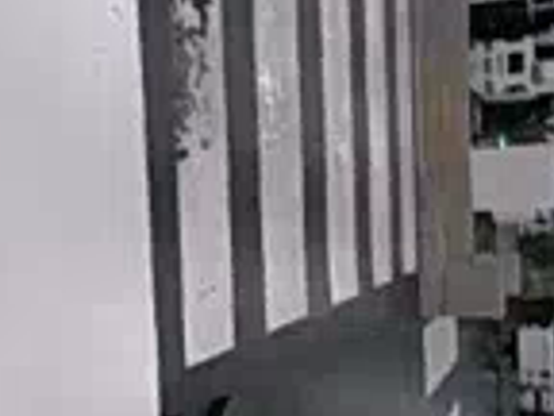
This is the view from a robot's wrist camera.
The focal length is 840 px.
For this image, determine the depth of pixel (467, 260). approximately 24.1 feet
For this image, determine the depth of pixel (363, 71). approximately 16.1 feet
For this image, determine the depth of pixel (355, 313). approximately 15.0 feet
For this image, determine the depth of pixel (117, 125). approximately 1.9 feet
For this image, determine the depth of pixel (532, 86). approximately 30.0 feet
